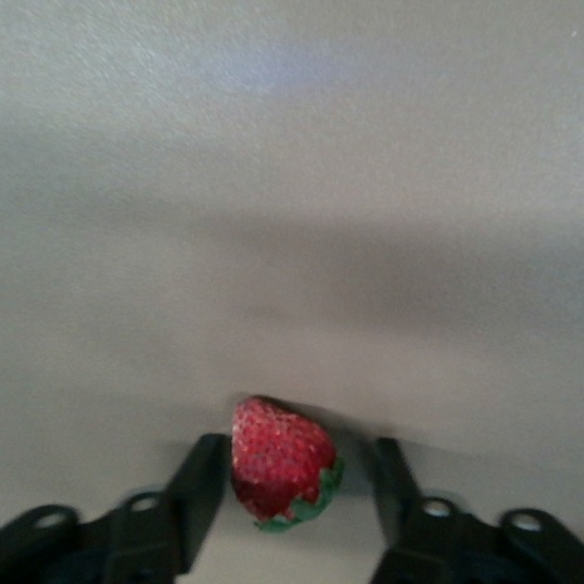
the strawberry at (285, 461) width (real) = 33 mm
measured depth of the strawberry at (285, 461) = 135 mm
